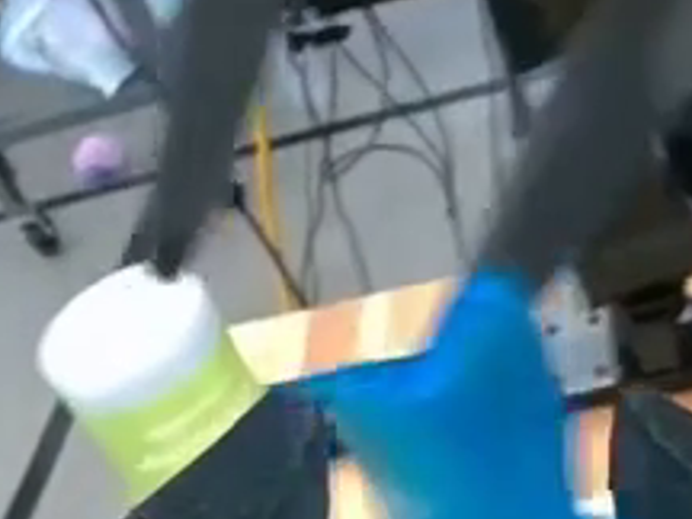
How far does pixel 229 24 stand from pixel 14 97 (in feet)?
10.202

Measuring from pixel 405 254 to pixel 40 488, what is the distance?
2.997ft

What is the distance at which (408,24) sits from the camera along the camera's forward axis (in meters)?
3.292

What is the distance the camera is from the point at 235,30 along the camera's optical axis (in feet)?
0.345

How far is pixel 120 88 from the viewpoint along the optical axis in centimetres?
263.2

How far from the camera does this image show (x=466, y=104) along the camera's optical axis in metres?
2.784

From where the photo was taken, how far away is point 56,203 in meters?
3.291

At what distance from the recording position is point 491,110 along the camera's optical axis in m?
2.697

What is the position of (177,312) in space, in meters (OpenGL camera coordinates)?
(-0.100, -0.032, -0.630)

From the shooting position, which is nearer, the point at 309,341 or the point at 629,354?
the point at 629,354

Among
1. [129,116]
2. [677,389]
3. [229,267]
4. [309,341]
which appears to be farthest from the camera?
[129,116]

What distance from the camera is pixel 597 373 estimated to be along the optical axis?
73.2 centimetres

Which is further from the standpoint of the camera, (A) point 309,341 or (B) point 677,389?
(A) point 309,341

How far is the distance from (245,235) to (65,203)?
88.6cm

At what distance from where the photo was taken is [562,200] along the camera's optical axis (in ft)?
0.351

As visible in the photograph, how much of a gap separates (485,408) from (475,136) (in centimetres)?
254.6

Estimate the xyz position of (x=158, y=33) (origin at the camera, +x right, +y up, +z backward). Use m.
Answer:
(-0.443, 0.538, -2.492)

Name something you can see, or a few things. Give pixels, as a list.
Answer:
- teal-green bag (485, 475)
